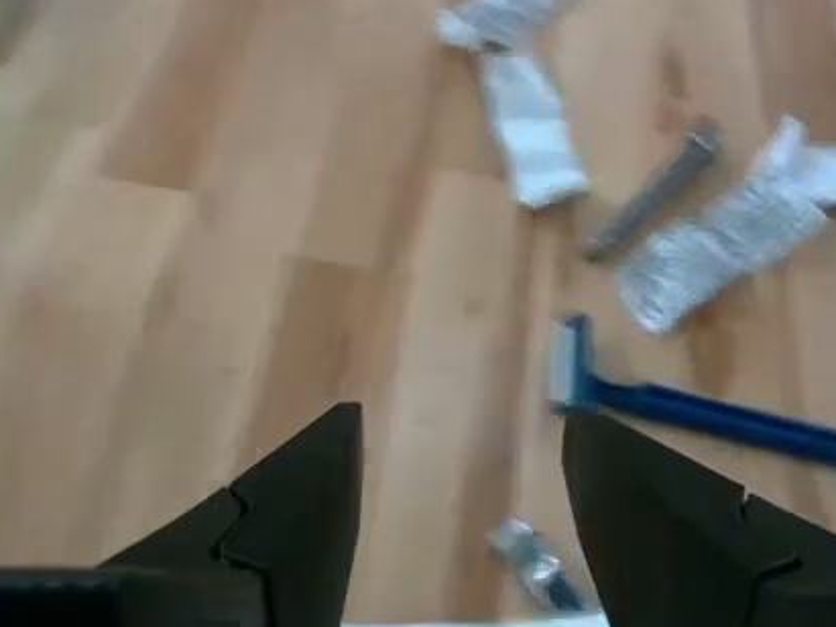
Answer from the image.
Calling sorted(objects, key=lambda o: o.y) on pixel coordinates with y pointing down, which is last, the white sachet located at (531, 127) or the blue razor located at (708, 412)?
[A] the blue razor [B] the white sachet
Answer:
A
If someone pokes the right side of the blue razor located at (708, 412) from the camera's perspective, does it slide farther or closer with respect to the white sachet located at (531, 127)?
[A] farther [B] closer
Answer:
B
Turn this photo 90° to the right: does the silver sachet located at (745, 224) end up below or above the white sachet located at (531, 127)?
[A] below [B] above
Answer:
A
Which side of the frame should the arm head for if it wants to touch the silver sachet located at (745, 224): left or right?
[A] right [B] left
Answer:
A
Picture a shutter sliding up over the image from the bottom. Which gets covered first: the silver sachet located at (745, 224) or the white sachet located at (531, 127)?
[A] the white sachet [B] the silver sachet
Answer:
B
